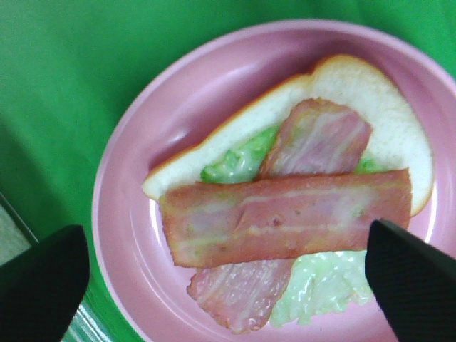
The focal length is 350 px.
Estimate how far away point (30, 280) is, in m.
0.087
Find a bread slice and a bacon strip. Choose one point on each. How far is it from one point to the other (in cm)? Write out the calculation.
Bread slice: at (345, 80), depth: about 16.8 cm
Bacon strip: at (286, 217), depth: about 17.9 cm
Offset in the image plane: about 7.2 cm
Depth offset = 17.9 - 16.8 = 1.1 cm
Straight-line distance = sqrt(offset in the image plane^2 + depth offset^2) = sqrt(7.2^2 + 1.1^2) = 7.3 cm
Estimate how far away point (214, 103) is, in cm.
18.4
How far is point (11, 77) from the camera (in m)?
0.197
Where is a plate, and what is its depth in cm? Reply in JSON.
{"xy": [222, 75], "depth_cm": 17.7}
